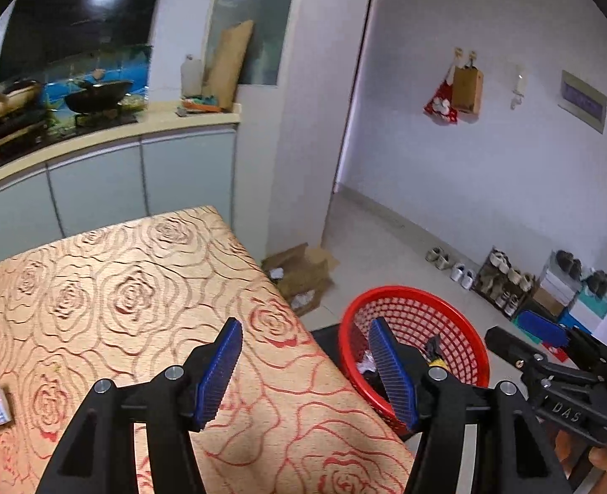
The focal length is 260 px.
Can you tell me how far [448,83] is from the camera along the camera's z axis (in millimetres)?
1333

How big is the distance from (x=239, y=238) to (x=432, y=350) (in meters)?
0.994

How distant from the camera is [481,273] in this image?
56.90 inches

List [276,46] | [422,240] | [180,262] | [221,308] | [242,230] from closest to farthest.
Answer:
1. [221,308]
2. [180,262]
3. [276,46]
4. [242,230]
5. [422,240]

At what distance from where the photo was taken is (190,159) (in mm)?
874

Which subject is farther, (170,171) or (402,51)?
(402,51)

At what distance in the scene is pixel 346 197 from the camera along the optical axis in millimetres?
2410

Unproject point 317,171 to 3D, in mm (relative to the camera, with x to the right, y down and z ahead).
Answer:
(56, -292, 971)

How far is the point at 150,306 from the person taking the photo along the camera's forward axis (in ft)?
0.797

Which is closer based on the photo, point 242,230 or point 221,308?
point 221,308

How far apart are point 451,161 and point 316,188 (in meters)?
1.221

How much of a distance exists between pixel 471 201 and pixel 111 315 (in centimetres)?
197.7

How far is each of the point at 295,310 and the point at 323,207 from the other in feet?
1.520

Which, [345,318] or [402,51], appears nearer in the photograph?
[345,318]

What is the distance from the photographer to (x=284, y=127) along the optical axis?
30.30 inches

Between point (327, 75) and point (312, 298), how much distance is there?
2.967 feet

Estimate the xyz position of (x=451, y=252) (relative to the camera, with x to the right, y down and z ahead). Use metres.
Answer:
(1.125, 0.027, 1.749)

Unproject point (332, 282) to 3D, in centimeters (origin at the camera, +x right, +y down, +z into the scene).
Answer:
(15.5, 18.9, 137.9)

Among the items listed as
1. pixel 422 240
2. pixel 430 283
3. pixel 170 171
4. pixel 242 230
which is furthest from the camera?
pixel 422 240

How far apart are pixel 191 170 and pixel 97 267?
0.721 m

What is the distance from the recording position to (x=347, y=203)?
2.287m

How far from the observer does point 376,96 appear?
1859mm

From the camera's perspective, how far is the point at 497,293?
1331 millimetres
